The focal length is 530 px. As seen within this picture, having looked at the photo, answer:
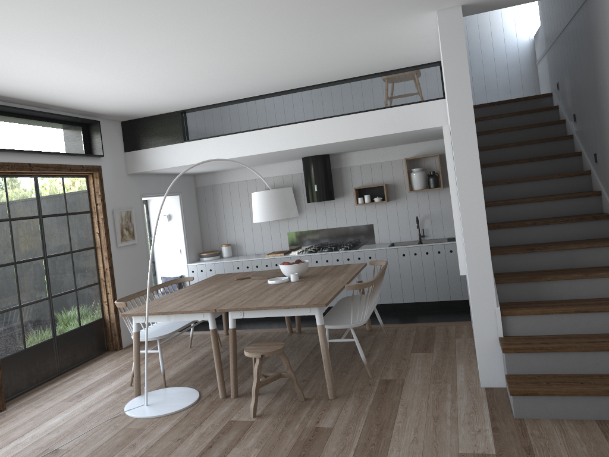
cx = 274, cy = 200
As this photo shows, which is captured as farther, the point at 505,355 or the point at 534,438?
the point at 505,355

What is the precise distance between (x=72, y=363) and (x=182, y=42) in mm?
3814

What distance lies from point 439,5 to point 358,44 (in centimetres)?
92

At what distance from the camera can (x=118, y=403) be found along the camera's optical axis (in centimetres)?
455

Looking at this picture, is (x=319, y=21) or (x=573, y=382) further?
(x=319, y=21)

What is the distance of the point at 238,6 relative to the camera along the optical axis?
3382 millimetres

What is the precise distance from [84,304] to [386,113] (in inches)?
160

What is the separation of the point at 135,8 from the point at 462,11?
245cm

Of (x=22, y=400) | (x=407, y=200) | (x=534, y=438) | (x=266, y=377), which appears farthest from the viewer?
(x=407, y=200)

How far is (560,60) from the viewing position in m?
5.65

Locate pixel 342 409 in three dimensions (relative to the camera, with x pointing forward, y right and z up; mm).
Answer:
(3860, 505, -1533)

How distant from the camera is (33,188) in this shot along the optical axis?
5.53 meters

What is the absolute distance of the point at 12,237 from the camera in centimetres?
520

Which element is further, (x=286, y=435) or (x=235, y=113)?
(x=235, y=113)

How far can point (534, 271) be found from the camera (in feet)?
14.0

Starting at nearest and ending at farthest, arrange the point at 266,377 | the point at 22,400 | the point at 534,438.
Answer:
the point at 534,438, the point at 266,377, the point at 22,400

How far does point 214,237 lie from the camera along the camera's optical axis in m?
8.64

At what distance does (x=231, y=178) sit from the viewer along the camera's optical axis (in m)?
8.51

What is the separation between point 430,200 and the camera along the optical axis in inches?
296

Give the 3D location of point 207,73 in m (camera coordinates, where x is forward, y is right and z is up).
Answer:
(4.97, -0.64, 1.20)

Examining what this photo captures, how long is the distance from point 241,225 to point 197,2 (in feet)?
18.0

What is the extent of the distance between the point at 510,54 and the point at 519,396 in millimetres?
5212

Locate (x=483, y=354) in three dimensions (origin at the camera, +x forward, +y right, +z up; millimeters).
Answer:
(3927, 1570, -1150)
